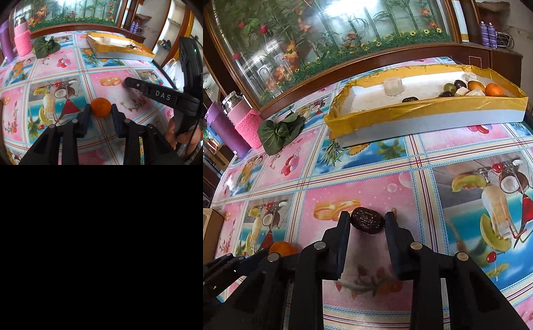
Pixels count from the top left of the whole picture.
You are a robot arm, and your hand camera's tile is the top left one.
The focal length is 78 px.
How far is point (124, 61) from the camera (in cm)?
25.2
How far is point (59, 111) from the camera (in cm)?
11.2
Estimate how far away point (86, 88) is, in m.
0.15
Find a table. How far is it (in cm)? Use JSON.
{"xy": [78, 71], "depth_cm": 17.8}
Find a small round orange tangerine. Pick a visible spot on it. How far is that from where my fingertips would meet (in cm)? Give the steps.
Where the fingertips would meet: at (101, 105), depth ≈ 13.1 cm
Small round orange tangerine: at (101, 107), depth ≈ 10.8 cm
Ahead = object depth − fingertip depth = 10.8 − 13.1 = -2.3 cm
Right of the fingertips ≈ 0.0 cm
Down from the fingertips ≈ -0.3 cm
Straight-line distance = √(ahead² + right² + down²) = √((-2.3)² + 0.0² + (-0.3)²) = 2.3 cm
